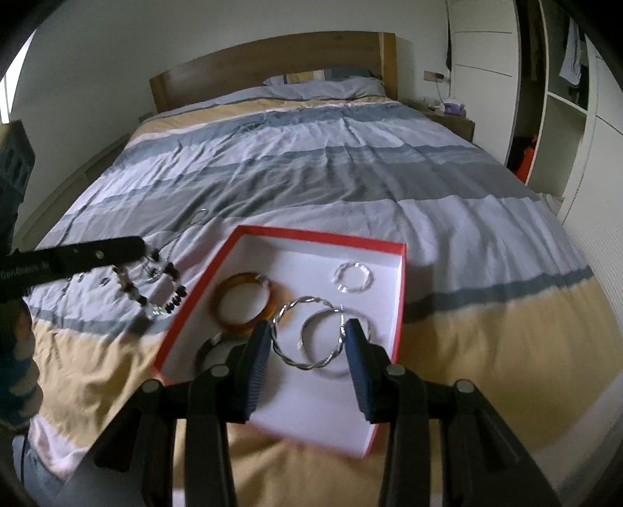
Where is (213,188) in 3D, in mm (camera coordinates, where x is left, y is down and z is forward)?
(197, -155, 459)

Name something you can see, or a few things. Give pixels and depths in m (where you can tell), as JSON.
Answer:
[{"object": "plain silver bangle", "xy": [312, 324]}, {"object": "red-rimmed white tray", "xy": [399, 269]}, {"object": "twisted silver bangle", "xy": [289, 360]}, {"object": "dark bangle", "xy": [206, 351]}, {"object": "wooden headboard", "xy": [273, 62], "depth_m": 1.198}, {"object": "small silver ring bracelet", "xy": [352, 276]}]

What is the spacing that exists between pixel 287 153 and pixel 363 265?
0.399 metres

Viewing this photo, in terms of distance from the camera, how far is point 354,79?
113.2 centimetres

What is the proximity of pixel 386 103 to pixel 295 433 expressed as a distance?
131.1 cm

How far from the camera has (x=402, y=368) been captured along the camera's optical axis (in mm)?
77

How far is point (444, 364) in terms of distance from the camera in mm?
175

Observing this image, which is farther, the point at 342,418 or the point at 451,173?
the point at 451,173

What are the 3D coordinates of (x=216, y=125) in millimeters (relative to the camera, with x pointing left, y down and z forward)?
(436, -654, 953)

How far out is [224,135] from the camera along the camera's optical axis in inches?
30.96

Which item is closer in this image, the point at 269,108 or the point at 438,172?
the point at 438,172

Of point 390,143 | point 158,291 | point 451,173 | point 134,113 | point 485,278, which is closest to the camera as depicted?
point 485,278

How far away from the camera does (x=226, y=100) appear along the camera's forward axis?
1.147 m

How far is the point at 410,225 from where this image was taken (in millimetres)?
302

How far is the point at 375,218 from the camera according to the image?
1.049 ft

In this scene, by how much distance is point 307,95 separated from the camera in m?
1.156

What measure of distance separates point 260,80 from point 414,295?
1727mm

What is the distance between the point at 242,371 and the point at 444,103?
6.265 feet
